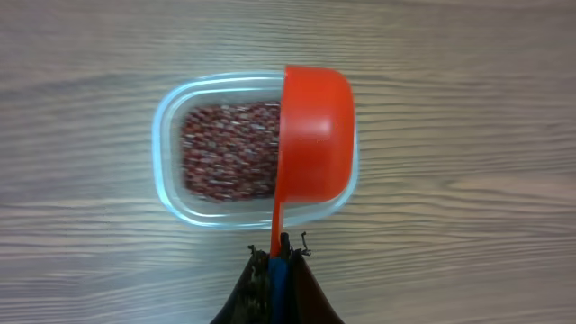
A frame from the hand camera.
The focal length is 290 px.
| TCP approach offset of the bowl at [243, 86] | 6 in |
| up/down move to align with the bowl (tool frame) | up by 1 in |
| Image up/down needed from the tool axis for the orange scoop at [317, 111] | up |
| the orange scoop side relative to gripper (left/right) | right |
